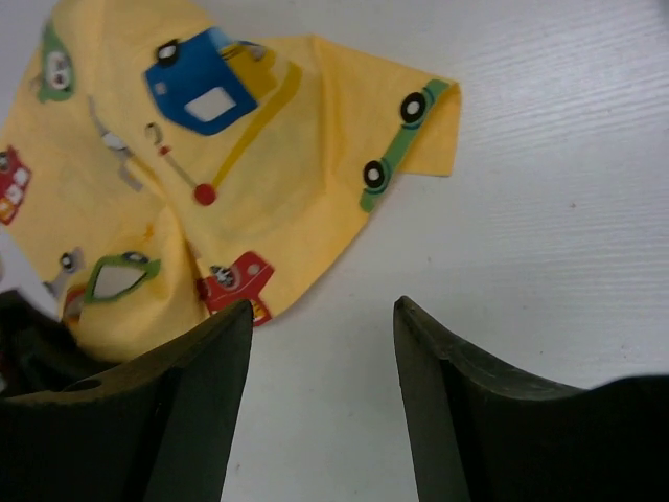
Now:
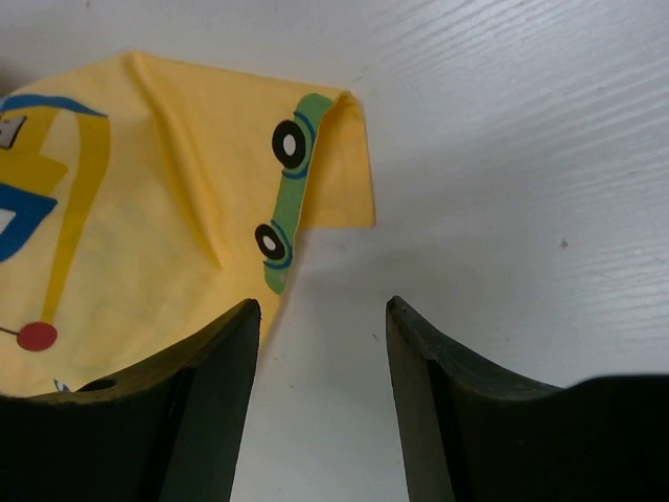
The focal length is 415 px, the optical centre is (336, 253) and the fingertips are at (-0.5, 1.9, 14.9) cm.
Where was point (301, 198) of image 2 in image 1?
[409, 144]
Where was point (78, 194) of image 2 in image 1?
[270, 106]
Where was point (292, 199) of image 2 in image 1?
[403, 143]
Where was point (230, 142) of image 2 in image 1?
[371, 102]
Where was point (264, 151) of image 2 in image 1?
[393, 109]
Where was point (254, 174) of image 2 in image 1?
[380, 124]
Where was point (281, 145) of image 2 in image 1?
[406, 108]
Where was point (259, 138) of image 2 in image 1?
[391, 101]
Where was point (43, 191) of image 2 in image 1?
[255, 96]
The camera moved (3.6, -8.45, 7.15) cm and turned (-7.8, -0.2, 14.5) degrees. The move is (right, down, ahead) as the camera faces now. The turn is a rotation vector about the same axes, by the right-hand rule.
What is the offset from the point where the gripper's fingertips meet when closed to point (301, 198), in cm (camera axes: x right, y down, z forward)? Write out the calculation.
Same point in image 1: (409, 144)
Lens distortion: small
Corrected for the turn = (409, 144) rotated by (7.8, 0.2, -14.5) degrees = (376, 65)
Parallax in y = 65 - 198 = -133 px
Pixels from centre = 65 - 253 = -188 px
Depth = (focal length × move down - pixels from centre × move ahead) / parallax = (415 × (-8.45) - (-188) × 7.15) / (-133) = (-3506.75 - (-1344.2)) / (-133) = -2162.55 / (-133) = 16.3 cm
Right of the camera = (x - centre x) × depth / focal length = (301 - 336) × 16.3 / 415 = -1.4 cm
Down from the camera = (y - centre y) × depth / focal length = (198 - 253) × 16.3 / 415 = -2.2 cm
Offset = (right, down, depth) - fingertips = (-1.4, -2.2, 16.3) - (-0.5, 1.9, 14.9) = (-0.9, -4.1, 1.4) cm
Between the fingers? no
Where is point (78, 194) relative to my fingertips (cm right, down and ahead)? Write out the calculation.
Same point in image 1: (270, 106)
Lens distortion: small
Corrected for the turn = (270, 106) rotated by (7.8, 0.2, -14.5) degrees = (224, 62)
Parallax in x = 224 - 78 = 146 px
Pixels from centre = 224 - 336 = -112 px
Depth = (focal length × move right - pixels from centre × move ahead) / parallax = (415 × 3.6 - (-112) × 7.15) / 146 = (1494 - (-800.8)) / 146 = 2294.8 / 146 = 15.7 cm
Right of the camera ≈ -9.9 cm
Down from the camera ≈ -2.3 cm
Offset = (right, down, depth) - fingertips = (-9.9, -2.3, 15.7) - (-0.5, 1.9, 14.9) = (-9.4, -4.2, 0.8) cm
Between the fingers? no
